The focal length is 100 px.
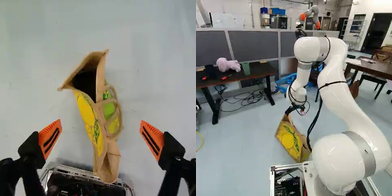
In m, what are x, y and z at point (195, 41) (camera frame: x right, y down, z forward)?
(0.627, -0.364, 0.604)

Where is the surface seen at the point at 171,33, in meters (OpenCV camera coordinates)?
(0.460, -0.409, 0.606)

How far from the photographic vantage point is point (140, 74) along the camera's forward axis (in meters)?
0.627

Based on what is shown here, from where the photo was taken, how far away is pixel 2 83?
25.56 inches

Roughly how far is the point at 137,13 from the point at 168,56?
327mm

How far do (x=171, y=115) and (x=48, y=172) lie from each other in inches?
34.17

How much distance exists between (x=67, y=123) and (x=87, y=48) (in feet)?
1.651

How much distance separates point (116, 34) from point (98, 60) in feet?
1.326

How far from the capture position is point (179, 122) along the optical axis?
63.9 centimetres

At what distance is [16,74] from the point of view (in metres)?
0.645

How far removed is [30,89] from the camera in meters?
0.649

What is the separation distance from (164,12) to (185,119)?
0.706 metres

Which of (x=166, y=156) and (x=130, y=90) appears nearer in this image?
(x=166, y=156)

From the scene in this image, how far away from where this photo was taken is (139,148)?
2.153ft

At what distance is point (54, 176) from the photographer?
1.850 ft

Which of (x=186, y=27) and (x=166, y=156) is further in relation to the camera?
(x=186, y=27)

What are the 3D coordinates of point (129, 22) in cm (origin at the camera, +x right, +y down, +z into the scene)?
(19.4, -46.5, 60.9)

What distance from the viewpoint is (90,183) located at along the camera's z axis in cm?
57.6

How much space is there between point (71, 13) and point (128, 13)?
351 millimetres

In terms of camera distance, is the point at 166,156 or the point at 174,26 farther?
the point at 174,26

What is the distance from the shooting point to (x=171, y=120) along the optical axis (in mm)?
639
